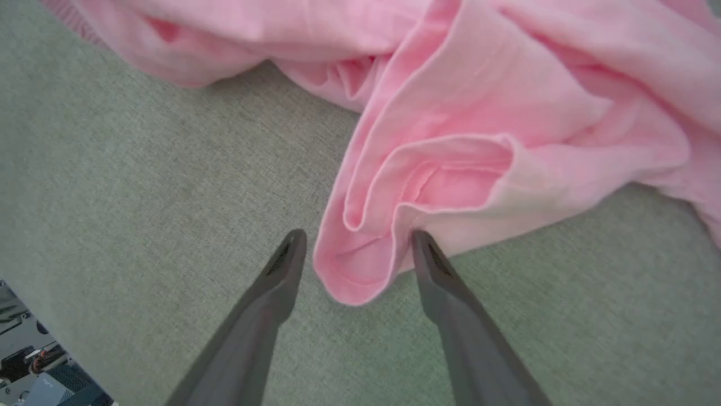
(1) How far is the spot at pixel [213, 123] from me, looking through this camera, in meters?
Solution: About 0.121 m from the camera.
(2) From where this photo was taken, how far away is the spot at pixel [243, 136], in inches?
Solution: Estimated at 4.7 in.
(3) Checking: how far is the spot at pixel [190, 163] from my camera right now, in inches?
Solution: 4.8 in or so.
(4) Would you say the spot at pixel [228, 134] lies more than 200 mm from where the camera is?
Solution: Nope.
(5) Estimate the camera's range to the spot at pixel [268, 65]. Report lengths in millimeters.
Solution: The spot at pixel [268, 65] sits about 121 mm away.
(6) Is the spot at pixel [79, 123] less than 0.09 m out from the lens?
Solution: Nope.
